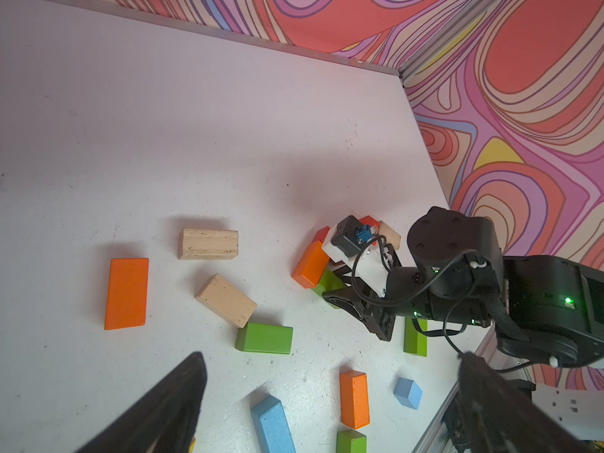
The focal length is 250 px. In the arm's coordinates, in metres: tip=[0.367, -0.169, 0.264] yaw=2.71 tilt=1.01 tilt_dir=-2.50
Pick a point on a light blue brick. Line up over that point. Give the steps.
Light blue brick: pixel (408, 393)
Spot straight below the gripper: (195, 341)
Gap right in the picture ≈ 0.323 m
Gap up in the picture ≈ -0.081 m
Picture right, in the arm's axes = (cos(yaw), sin(yaw)) = (cos(2.71), sin(2.71)) = (-0.908, 0.418)
Picture up, in the arm's axes = (-sin(yaw), cos(yaw)) = (-0.418, -0.908)
Move = gap right × picture right + gap up × picture up = 0.323 × (-0.908, 0.418) + (-0.081) × (-0.418, -0.908) = (-0.259, 0.209) m
Target = tip + move = (0.367, -0.169) + (-0.259, 0.209) = (0.108, 0.040) m
Distance to move = √((-0.259)² + 0.209²) = 0.333 m
Lined up before the move (within 0.02 m)? 0.333 ≥ 0.02, so no
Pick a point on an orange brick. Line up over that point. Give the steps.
Orange brick: pixel (129, 271)
Spot straight below the gripper: (195, 341)
Gap right in the picture ≈ -0.073 m
Gap up in the picture ≈ 0.060 m
Picture right, in the arm's axes = (cos(yaw), sin(yaw)) = (cos(2.71), sin(2.71)) = (-0.908, 0.418)
Picture up, in the arm's axes = (-sin(yaw), cos(yaw)) = (-0.418, -0.908)
Move = gap right × picture right + gap up × picture up = -0.073 × (-0.908, 0.418) + 0.060 × (-0.418, -0.908) = (0.041, -0.085) m
Target = tip + move = (0.367, -0.169) + (0.041, -0.085) = (0.408, -0.254) m
Distance to move = √(0.041² + (-0.085)²) = 0.094 m
Lined up before the move (within 0.02 m)? 0.094 ≥ 0.02, so no
